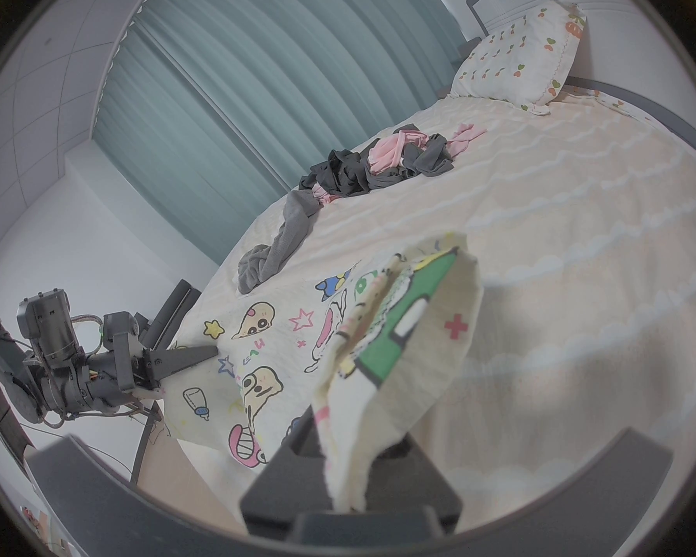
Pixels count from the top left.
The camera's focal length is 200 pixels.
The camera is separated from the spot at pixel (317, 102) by 107.0 centimetres.
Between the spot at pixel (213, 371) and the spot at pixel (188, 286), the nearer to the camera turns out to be the spot at pixel (213, 371).
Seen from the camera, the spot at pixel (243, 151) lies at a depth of 132.2 centimetres.
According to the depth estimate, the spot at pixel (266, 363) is 13.0 centimetres from the camera.
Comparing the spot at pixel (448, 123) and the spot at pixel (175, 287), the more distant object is the spot at pixel (175, 287).
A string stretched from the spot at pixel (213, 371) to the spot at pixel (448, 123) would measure 76.9 centimetres.
